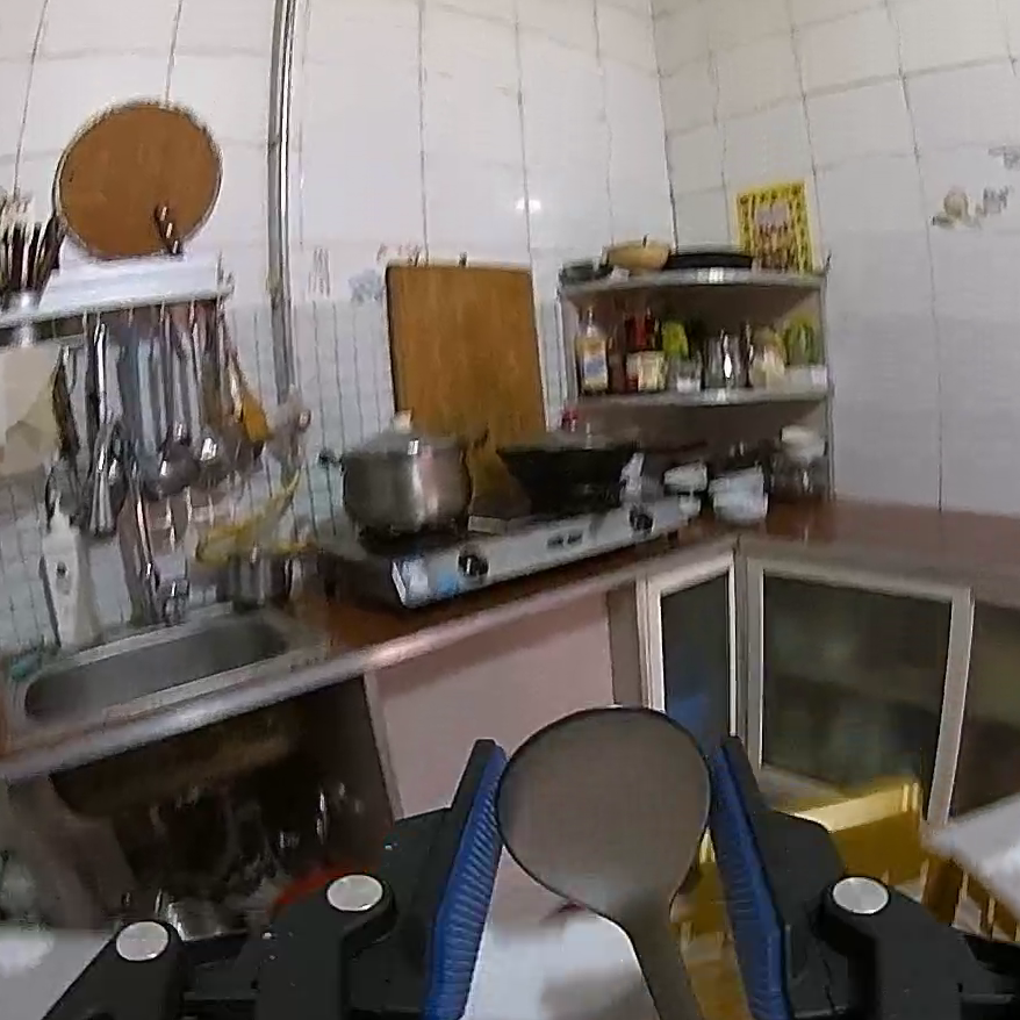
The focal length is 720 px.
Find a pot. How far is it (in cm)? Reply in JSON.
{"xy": [407, 481], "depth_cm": 123.8}
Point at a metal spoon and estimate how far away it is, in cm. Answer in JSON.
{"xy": [601, 806], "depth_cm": 11.8}
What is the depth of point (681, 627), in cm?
153.7
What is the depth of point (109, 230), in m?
1.042
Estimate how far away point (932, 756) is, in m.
1.387
